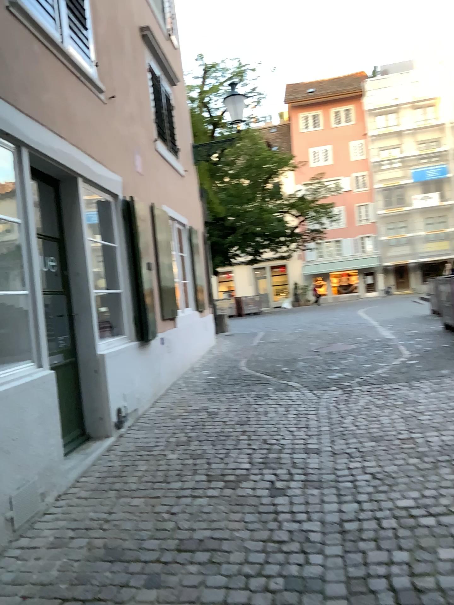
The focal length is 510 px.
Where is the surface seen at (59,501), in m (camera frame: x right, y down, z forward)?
(-1.03, 1.27, 3.14)

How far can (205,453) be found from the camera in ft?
12.5

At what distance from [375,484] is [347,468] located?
301 millimetres

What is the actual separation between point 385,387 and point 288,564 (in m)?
2.86

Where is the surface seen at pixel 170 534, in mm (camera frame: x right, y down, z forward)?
(-291, 1245, 2648)

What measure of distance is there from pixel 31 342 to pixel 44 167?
4.48 feet

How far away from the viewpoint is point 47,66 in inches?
152

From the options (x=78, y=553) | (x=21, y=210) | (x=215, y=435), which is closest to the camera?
(x=78, y=553)

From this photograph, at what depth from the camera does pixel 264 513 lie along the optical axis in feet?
9.28

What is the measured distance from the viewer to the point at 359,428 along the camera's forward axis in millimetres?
4027

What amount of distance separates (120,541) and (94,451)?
148cm

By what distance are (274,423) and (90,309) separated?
6.13 ft

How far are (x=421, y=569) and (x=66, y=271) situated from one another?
327 cm

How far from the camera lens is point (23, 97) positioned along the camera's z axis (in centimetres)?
336

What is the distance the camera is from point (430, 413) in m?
4.00

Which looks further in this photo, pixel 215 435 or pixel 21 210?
pixel 215 435

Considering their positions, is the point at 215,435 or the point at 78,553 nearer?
the point at 78,553

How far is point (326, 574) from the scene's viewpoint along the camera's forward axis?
7.17 feet

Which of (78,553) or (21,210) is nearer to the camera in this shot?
(78,553)

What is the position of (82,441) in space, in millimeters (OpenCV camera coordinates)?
(-1179, 1203, 4172)

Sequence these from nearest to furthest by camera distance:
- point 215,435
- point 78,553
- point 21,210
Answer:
point 78,553 < point 21,210 < point 215,435

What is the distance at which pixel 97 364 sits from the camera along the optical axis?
14.0 ft

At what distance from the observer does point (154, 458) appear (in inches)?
150
